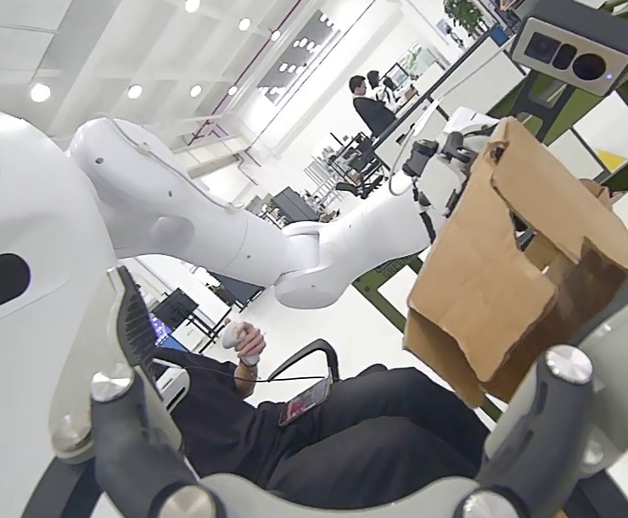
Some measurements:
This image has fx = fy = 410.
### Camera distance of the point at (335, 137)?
About 5539 millimeters

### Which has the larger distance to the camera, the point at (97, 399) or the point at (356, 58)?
The point at (356, 58)

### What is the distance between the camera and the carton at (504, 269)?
About 124 millimeters

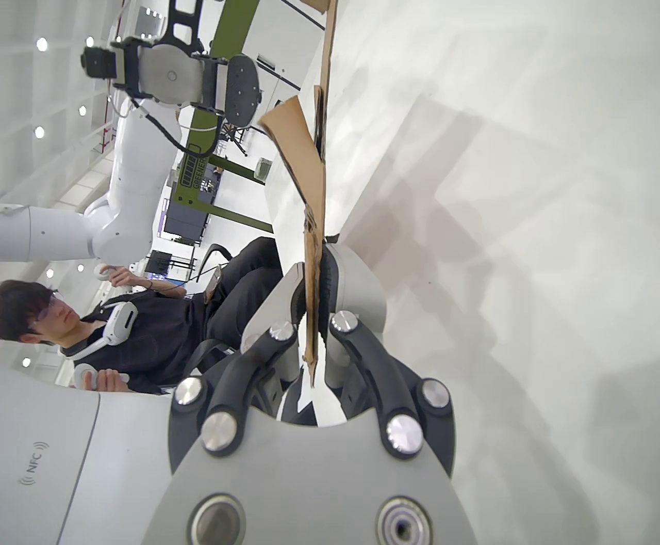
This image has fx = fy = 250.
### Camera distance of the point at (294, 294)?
About 106 millimeters

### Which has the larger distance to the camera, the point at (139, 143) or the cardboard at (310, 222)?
The point at (139, 143)

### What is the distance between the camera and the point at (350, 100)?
About 301 millimeters

